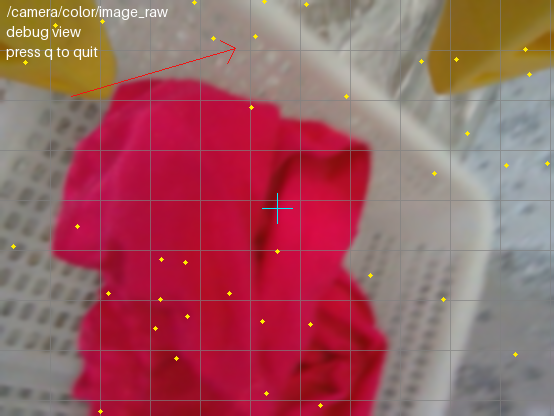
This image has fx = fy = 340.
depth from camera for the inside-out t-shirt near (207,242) 13.9 cm
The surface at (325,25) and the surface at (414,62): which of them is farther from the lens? The surface at (414,62)
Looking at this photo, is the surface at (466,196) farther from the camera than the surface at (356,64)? No
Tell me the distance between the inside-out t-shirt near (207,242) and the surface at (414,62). 32.3 cm
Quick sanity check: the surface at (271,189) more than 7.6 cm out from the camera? Yes
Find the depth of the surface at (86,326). 20.0 cm
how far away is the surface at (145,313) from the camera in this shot 19.4 cm
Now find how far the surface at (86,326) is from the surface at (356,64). 30.3 cm
